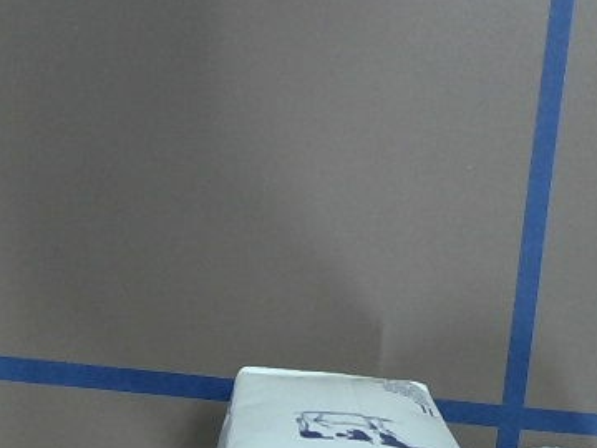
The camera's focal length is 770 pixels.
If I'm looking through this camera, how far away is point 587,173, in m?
0.329 m
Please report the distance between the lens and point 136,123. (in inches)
12.6 in
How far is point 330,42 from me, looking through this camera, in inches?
12.7 in
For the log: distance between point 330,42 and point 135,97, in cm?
8.3 cm
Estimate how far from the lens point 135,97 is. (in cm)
32.0 cm
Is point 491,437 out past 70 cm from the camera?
no
